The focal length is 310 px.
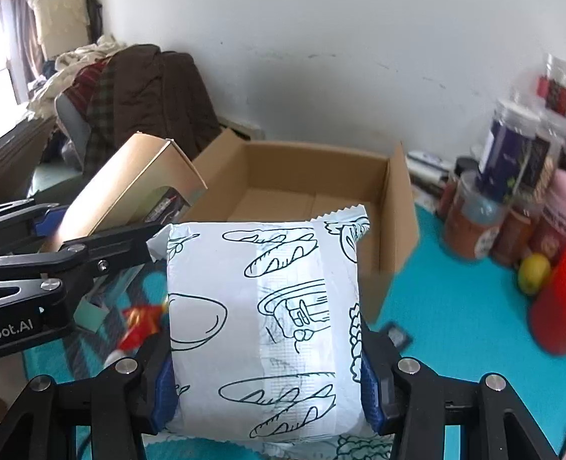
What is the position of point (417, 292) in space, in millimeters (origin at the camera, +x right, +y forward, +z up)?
(170, 357, -79)

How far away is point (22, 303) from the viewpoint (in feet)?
0.210

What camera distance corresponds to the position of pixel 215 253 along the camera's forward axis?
94 mm

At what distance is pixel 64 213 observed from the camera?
0.139 m

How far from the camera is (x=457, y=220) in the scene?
0.370 meters

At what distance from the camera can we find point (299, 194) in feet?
1.678

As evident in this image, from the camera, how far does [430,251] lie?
412mm

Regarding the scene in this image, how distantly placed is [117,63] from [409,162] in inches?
31.26

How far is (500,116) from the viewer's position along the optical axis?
0.269 m

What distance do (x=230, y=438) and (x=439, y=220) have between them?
48.4cm

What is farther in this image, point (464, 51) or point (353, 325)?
point (464, 51)

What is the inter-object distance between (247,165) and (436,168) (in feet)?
1.133

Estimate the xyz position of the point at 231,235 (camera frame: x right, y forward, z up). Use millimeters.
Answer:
(-16, 98, -2)

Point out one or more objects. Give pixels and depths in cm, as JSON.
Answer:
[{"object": "white bread packet", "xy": [264, 326], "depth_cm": 8.1}, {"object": "desk", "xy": [465, 332], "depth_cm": 30.7}, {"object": "cardboard box", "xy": [324, 192], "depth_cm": 50.2}]

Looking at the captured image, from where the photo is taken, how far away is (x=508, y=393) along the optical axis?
5.7 cm

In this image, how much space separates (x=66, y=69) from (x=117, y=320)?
187.8 centimetres

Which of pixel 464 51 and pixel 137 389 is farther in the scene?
pixel 464 51

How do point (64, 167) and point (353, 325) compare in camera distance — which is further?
point (64, 167)
